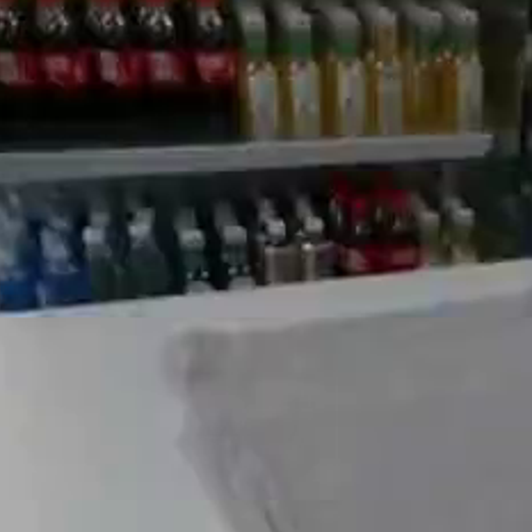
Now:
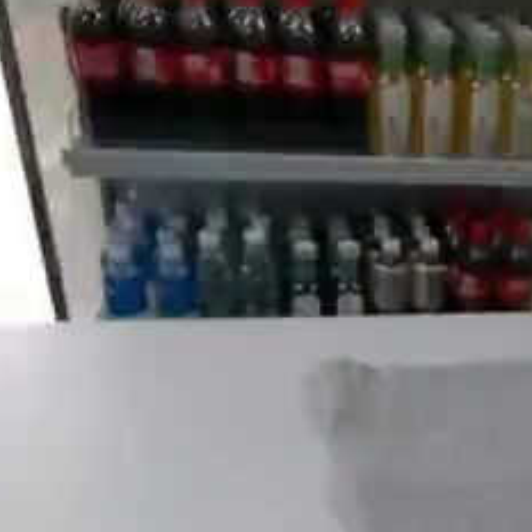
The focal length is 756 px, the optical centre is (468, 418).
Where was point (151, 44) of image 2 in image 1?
[10, 47]
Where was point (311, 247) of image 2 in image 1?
[198, 235]
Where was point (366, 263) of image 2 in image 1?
[254, 247]
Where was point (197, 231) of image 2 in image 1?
[82, 229]
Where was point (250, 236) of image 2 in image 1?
[135, 229]
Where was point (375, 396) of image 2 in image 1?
[227, 357]
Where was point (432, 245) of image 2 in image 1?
[316, 224]
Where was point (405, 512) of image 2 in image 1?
[248, 446]
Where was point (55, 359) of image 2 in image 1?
out of view
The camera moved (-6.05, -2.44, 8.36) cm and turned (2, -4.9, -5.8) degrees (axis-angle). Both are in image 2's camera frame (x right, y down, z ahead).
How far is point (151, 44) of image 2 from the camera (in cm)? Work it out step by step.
Match in image 1: (10, 47)
Lens distortion: too large to triangulate
Depth by eye ≈ 105.7 cm
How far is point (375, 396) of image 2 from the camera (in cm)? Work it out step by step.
Match in image 1: (227, 357)
Lens distortion: small
With the camera's turn undone = (227, 357) rotated by (-2, 4.9, 5.8) degrees = (303, 364)
Shift in x = 303 - 375 = -72 px
Pixels from centre = 303 - 468 = -165 px
Depth = (focal length * move right - pixels from centre * move ahead) / shift = (756 * (-6.05) - (-165) * 8.36) / (-72) = (-4573.8 - (-1379.4)) / (-72) = -3194.4 / (-72) = 44.4 cm
